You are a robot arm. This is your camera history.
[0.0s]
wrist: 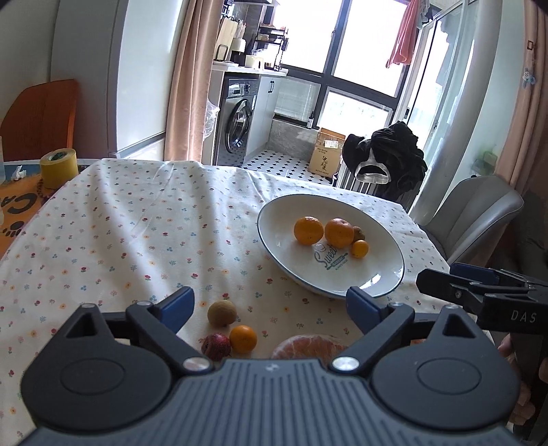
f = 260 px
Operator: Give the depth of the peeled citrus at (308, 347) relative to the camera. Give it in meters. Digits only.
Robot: 0.21
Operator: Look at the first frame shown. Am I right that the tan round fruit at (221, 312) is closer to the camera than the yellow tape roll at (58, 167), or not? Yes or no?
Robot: yes
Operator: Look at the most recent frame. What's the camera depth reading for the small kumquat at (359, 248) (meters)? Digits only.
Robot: 0.35
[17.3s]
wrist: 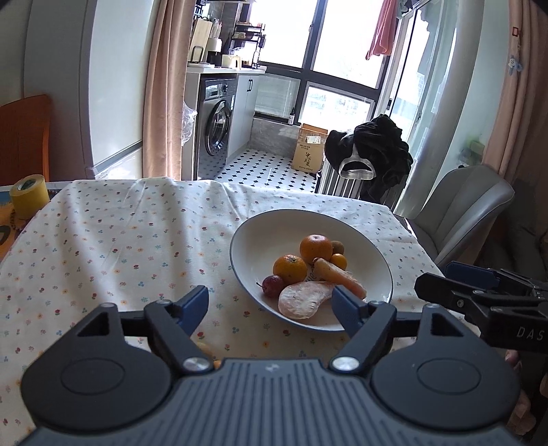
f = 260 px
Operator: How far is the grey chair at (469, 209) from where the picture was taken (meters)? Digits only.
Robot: 0.83
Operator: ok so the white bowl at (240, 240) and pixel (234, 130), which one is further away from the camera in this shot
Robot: pixel (234, 130)
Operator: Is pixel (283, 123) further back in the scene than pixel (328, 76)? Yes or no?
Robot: yes
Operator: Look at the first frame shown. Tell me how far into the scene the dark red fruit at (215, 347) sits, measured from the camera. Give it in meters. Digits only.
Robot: 0.19
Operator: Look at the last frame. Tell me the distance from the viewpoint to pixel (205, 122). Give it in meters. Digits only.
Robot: 1.57
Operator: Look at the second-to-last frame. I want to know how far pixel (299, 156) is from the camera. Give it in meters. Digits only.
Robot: 2.86
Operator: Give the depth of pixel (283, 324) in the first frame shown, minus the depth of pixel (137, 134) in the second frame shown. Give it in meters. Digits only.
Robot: -0.74
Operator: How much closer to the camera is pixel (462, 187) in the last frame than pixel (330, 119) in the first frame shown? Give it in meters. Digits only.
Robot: 1.70
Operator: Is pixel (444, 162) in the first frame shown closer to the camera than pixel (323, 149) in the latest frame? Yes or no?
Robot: yes
